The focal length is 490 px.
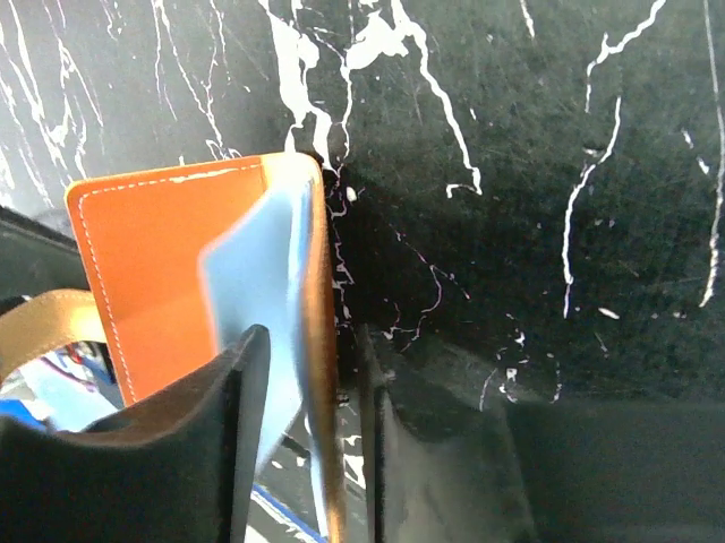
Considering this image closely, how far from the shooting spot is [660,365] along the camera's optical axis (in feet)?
0.394

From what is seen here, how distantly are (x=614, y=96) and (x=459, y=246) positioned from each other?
0.174 ft

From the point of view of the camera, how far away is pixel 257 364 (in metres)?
0.133

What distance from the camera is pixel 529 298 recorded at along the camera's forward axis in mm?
134

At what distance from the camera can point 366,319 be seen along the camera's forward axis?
0.177 m

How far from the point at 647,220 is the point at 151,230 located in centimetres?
12.8

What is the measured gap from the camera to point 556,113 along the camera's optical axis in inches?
4.33

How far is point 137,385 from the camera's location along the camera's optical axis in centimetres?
15.7

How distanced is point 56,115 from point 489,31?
0.247 m

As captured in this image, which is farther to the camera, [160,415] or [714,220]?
[714,220]

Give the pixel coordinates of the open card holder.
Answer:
(151, 259)

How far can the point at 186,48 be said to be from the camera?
0.565 feet

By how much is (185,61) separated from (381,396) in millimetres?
145

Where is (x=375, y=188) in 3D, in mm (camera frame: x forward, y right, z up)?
(149, 4, 25)

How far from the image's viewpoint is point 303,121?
0.155 meters

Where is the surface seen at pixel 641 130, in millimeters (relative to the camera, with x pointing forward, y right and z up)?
(102, 56, 28)

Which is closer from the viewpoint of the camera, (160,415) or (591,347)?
(160,415)

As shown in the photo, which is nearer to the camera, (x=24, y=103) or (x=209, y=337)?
(x=209, y=337)
